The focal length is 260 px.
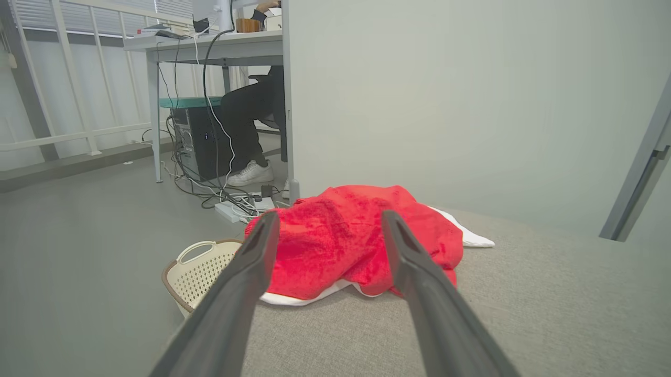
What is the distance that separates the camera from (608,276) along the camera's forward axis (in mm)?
310

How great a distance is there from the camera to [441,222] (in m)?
0.32

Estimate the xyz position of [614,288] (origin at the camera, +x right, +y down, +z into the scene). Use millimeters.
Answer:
(328, 124, 287)

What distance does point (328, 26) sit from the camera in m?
0.76

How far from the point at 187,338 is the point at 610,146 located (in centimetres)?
86.8

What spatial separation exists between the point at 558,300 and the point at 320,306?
257mm

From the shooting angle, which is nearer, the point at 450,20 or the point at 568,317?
the point at 568,317

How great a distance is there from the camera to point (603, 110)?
0.57 m

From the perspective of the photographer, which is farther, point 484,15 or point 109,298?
point 109,298

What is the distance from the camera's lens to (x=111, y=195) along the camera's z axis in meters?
1.45

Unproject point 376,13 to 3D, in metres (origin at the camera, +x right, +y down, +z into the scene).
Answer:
(0.112, -0.467, 0.700)

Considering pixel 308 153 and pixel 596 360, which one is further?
pixel 308 153

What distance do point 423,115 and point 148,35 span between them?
128.1cm

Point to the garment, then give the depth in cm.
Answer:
[340,241], 29.2 cm

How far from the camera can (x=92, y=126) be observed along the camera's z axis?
187.2cm

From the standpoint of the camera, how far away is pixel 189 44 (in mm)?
1040

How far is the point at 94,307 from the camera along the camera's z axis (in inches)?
28.54

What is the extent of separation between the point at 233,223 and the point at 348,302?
1.00 metres
